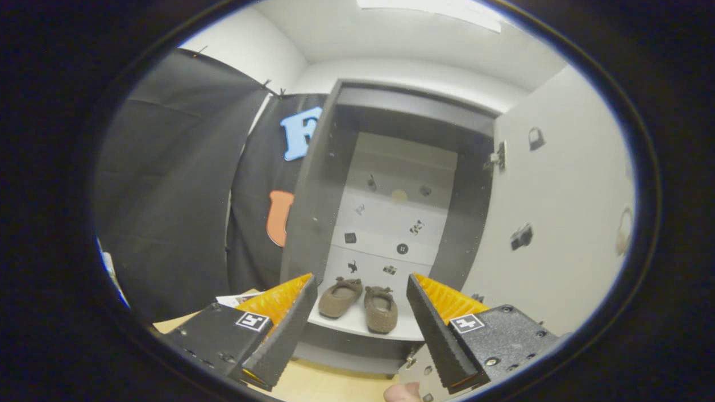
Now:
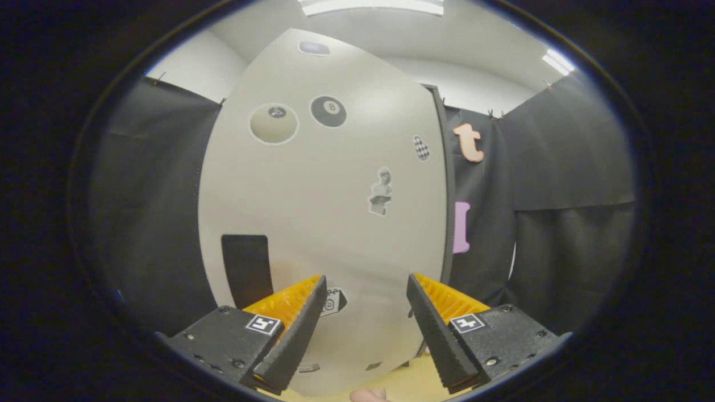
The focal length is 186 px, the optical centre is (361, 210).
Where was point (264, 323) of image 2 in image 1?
on the gripper
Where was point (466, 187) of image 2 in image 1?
hidden
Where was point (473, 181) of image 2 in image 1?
hidden
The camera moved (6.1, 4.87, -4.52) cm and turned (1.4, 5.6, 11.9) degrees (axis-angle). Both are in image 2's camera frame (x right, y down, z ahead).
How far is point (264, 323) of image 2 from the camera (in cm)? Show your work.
Match in image 1: it moves with the camera, so can't triangulate
Depth: about 6.5 cm
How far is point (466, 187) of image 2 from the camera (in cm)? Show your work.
Match in image 1: hidden, so can't triangulate
Depth: about 92.2 cm
